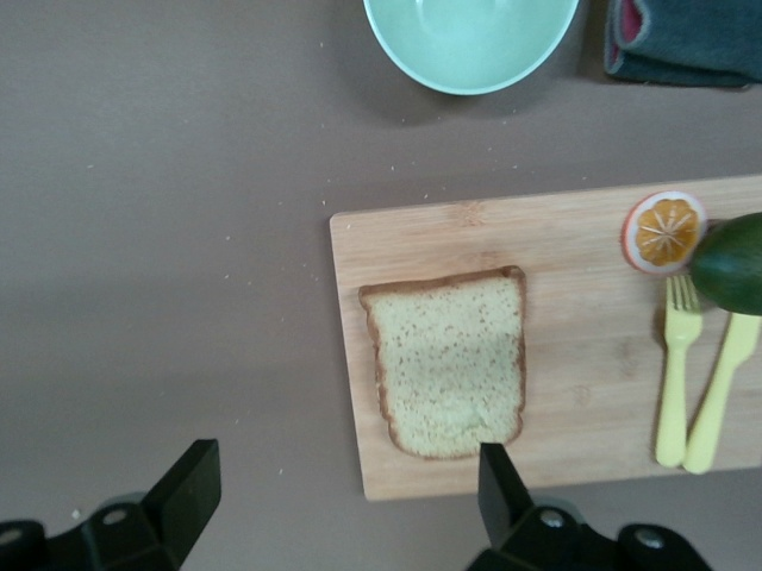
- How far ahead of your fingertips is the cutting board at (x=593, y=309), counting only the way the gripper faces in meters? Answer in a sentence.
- Along the gripper's pointing direction, the cutting board lies ahead of the fingertips by 0.177 meters.
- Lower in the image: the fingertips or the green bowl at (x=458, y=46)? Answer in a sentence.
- The fingertips are lower in the image.
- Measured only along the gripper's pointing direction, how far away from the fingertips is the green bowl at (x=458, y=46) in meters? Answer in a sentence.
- The axial distance from the jaws to the green bowl is 0.150 meters.
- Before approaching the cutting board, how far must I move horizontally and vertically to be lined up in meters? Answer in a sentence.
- The horizontal and vertical correction to target the cutting board is 0.167 meters to the right and 0.023 meters up.
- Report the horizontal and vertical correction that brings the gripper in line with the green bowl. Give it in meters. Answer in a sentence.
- The sideways and vertical offset from the gripper's axis to the green bowl is 0.060 meters to the right and 0.196 meters up.
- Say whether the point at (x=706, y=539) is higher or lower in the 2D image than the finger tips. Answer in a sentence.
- In the 2D image, the point at (x=706, y=539) appears lower than the finger tips.
